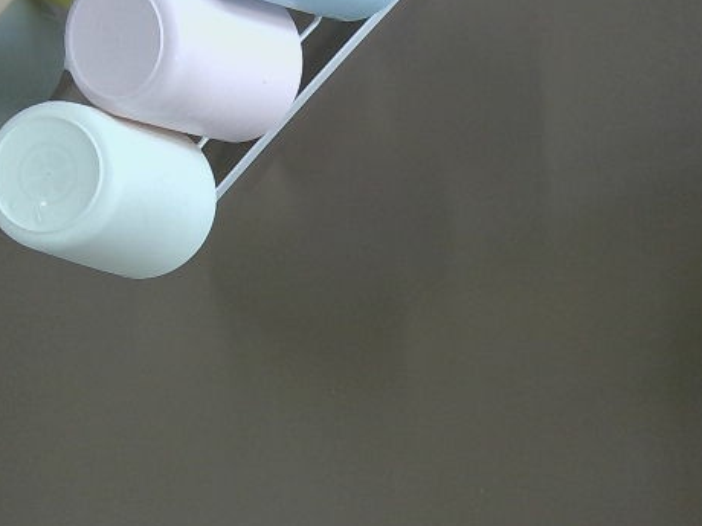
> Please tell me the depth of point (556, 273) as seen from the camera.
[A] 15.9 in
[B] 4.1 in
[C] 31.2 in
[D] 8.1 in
A
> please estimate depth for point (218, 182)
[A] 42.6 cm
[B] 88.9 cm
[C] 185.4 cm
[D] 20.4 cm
A
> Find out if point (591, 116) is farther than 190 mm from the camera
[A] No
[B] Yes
B
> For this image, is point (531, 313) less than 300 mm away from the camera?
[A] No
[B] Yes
A
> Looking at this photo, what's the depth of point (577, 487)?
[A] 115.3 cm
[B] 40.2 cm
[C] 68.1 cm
B
